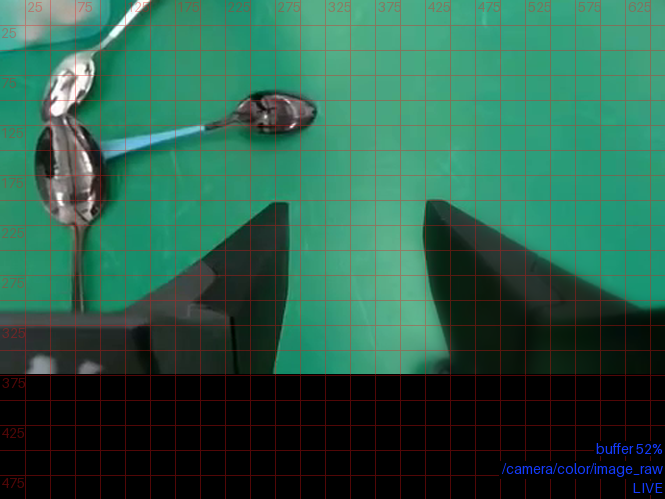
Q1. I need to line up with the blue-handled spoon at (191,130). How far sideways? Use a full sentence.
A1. The horizontal offset in the image from the tool tip to the blue-handled spoon at (191,130) is 3.5 inches left.

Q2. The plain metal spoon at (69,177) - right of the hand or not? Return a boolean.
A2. false

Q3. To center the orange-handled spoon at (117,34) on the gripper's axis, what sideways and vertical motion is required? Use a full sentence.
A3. The sideways and vertical offset from the gripper's axis to the orange-handled spoon at (117,34) is 6.0 inches left and 0.5 inches up.

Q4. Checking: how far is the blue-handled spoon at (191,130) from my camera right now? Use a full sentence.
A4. The z-distance from the camera to the blue-handled spoon at (191,130) is 12.0 inches.

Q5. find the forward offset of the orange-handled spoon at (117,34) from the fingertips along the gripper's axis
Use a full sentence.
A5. Projected onto the approach axis, the distance from the fingertips to the orange-handled spoon at (117,34) comes to 9.9 inches.

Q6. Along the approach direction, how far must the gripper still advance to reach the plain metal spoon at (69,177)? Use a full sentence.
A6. The plain metal spoon at (69,177) lies ahead of the gripper tips, along the gripper axis, by 5.8 inches.

